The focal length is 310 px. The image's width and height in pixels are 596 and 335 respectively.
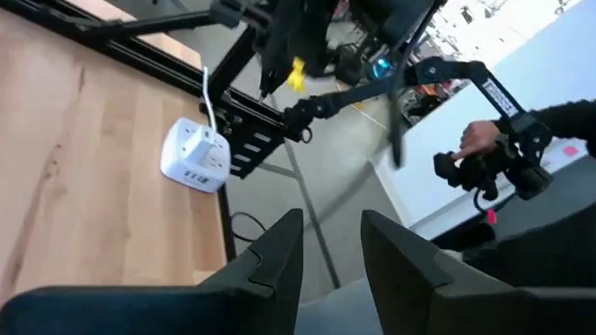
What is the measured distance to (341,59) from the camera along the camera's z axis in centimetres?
34.8

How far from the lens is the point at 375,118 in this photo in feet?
15.31

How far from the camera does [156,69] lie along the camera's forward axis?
1.940 ft

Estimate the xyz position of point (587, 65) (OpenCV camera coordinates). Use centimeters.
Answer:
(217.7, -76.4, 228.4)

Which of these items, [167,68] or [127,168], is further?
[167,68]

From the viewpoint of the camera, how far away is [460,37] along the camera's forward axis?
3.85 metres

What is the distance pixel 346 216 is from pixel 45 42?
224.8cm

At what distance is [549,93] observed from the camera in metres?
2.41

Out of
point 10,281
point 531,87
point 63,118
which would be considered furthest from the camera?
point 531,87

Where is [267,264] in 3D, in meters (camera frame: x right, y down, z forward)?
(-0.007, 0.020, 0.066)

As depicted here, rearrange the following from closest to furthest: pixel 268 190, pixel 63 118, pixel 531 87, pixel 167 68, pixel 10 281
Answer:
pixel 10 281
pixel 63 118
pixel 167 68
pixel 268 190
pixel 531 87

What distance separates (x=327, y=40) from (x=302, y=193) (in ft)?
6.43

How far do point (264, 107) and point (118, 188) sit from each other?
0.45m

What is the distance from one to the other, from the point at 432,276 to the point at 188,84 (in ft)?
2.14

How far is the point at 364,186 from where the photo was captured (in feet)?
10.25

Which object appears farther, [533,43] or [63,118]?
[533,43]

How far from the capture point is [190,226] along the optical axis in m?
0.45

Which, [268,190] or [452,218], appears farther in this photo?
[452,218]

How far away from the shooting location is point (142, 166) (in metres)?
0.46

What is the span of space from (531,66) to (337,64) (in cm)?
300.4

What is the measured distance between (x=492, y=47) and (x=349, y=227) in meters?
2.89

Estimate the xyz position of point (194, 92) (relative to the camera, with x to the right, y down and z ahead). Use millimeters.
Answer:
(-214, -155, 650)

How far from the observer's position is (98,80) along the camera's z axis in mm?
500
